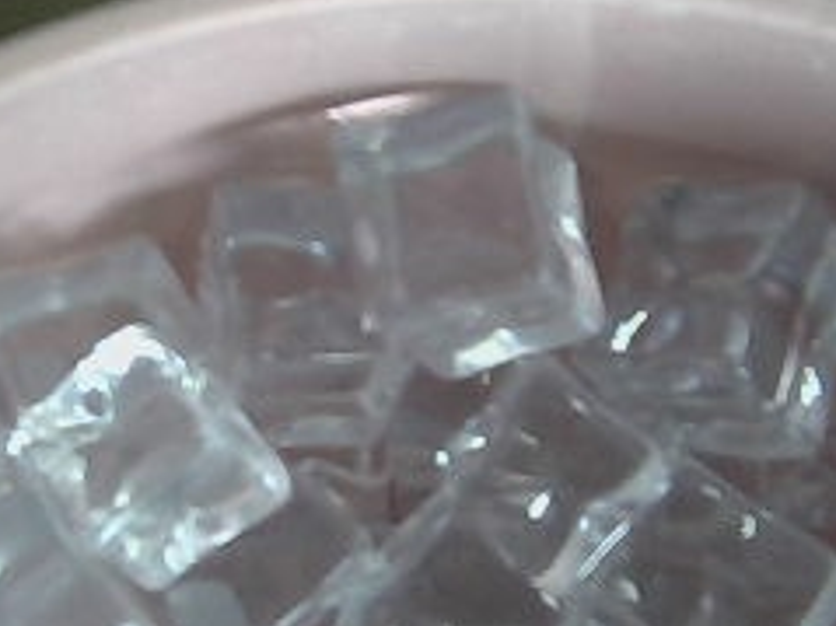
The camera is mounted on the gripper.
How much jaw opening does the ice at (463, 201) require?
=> 0.023 meters.
